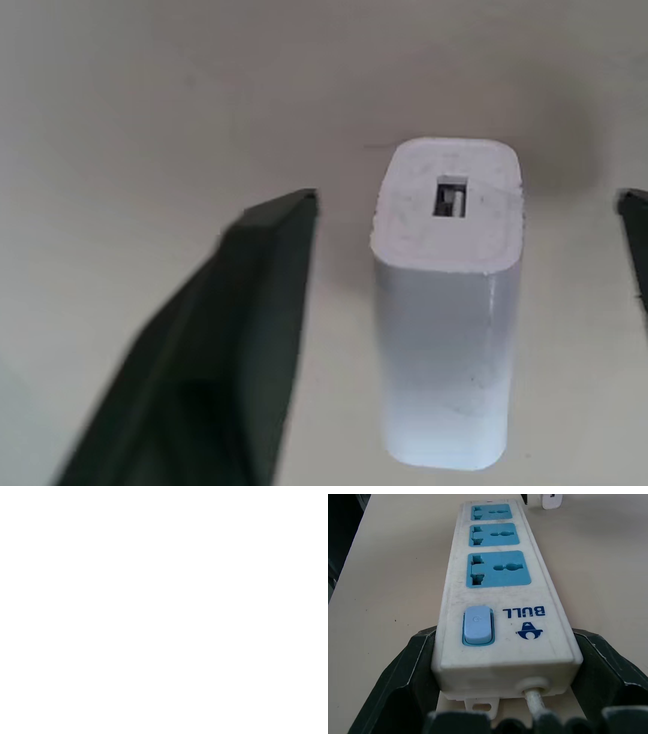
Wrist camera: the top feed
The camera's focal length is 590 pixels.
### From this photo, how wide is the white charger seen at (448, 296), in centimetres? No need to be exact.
about 2 centimetres

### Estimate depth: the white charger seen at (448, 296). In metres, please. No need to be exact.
about 0.09 metres

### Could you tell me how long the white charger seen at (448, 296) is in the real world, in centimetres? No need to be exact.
about 6 centimetres

